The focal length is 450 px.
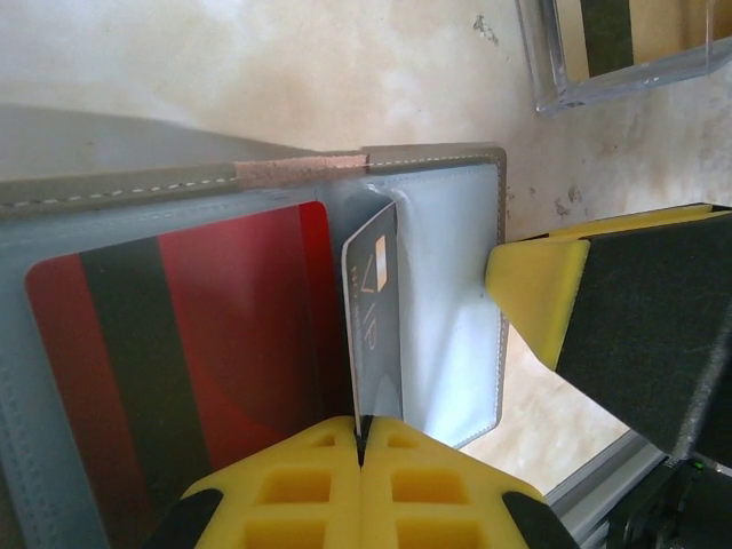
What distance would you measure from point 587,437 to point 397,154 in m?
0.20

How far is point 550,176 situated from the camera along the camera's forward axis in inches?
6.77

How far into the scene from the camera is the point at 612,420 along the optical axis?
0.26 metres

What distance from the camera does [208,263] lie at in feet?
0.30

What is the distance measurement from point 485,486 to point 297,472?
28mm

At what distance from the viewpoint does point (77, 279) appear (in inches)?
3.07

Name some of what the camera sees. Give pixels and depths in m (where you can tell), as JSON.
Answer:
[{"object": "red card", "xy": [206, 366], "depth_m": 0.095}, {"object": "silver-grey card", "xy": [375, 309], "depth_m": 0.106}, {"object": "card holder", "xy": [440, 154], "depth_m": 0.134}, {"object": "clear box", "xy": [618, 52]}]

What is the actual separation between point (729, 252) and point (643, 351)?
0.03 meters

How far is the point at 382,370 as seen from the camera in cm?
11.1

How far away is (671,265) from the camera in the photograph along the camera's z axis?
9.8cm

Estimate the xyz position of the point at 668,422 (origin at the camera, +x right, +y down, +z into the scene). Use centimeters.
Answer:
(7.3, 3.4, 10.5)

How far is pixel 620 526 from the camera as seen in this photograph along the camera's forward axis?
0.28 metres

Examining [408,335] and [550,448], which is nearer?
[408,335]

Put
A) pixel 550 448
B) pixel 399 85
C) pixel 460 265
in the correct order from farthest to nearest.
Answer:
1. pixel 550 448
2. pixel 460 265
3. pixel 399 85

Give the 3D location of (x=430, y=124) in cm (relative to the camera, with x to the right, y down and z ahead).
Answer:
(2.1, -4.4, 12.9)

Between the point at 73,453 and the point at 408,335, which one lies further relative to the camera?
the point at 408,335

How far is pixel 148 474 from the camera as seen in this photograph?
0.298 feet
